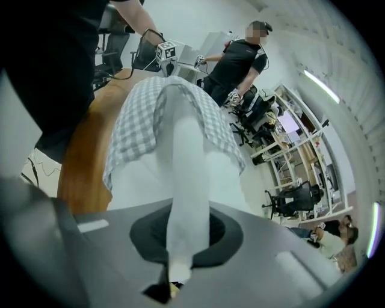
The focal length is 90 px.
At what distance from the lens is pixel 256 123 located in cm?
148.0
